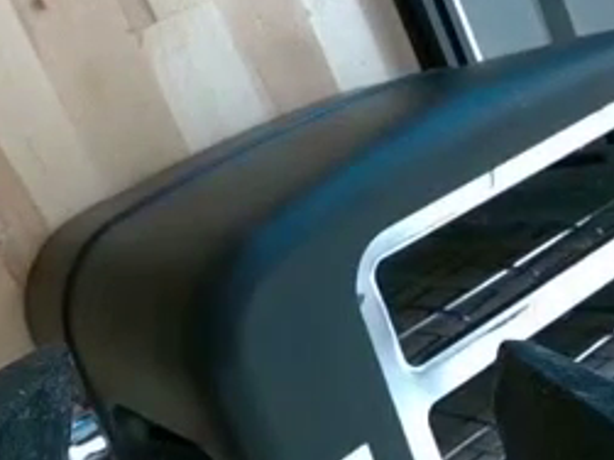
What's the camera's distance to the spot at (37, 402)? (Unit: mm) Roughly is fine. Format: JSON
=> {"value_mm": 84}
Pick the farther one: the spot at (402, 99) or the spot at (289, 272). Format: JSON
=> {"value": "spot at (402, 99)"}
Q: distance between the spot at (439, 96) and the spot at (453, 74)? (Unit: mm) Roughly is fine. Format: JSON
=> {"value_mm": 53}
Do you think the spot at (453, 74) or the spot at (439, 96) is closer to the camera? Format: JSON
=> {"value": "spot at (439, 96)"}
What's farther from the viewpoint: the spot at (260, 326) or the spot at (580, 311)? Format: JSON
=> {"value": "spot at (580, 311)"}
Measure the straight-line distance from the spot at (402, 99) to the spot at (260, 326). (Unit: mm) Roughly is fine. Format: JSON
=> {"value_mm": 119}
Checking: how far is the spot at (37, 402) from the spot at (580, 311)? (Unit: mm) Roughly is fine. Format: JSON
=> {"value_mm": 239}
